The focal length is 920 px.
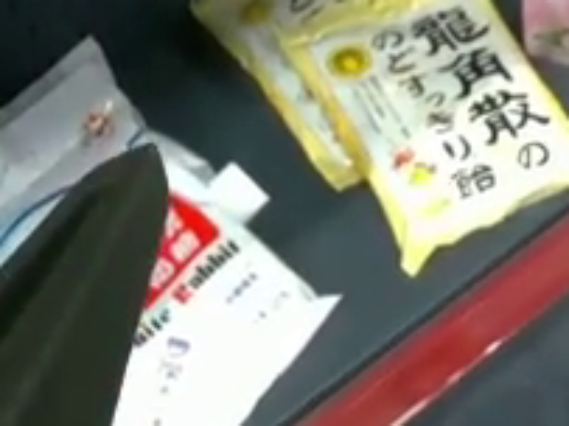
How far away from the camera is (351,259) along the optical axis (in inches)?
20.74

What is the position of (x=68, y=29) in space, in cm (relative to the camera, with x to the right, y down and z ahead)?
(-13.0, -11.4, 61.2)

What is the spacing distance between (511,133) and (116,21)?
26.9 centimetres

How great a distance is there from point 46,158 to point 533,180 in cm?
27.2

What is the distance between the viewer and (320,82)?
561 mm

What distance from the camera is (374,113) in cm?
54.0

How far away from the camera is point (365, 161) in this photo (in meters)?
0.531

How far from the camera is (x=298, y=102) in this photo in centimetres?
57.2

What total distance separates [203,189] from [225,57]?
127mm

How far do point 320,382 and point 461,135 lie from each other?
16.0cm

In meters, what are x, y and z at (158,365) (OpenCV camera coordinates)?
(-0.062, 0.080, 0.497)

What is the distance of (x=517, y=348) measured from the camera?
2.861 feet

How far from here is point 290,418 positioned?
19.32 inches

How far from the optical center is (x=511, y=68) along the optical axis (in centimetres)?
54.1

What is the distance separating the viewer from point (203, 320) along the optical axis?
50.1 cm

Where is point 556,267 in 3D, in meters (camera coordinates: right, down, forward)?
(0.159, 0.033, 0.522)
